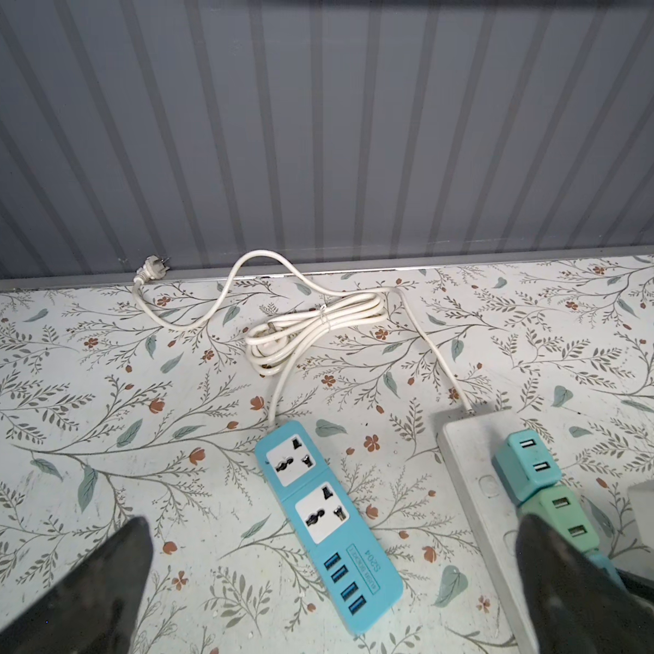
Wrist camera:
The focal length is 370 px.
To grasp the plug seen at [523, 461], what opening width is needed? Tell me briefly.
The span of the plug seen at [523, 461] from edge to edge is 4.6 cm.
